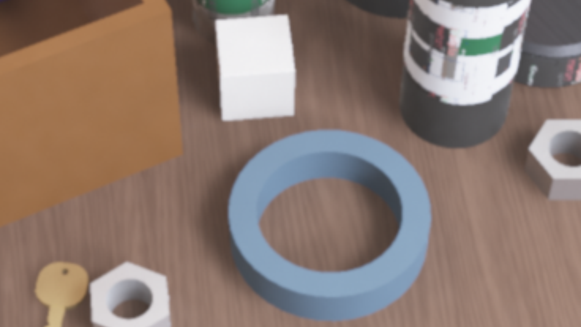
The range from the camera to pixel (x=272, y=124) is 894mm.
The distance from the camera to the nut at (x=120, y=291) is 817mm.
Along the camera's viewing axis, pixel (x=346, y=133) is 860mm out.
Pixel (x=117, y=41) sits 783mm from the camera.
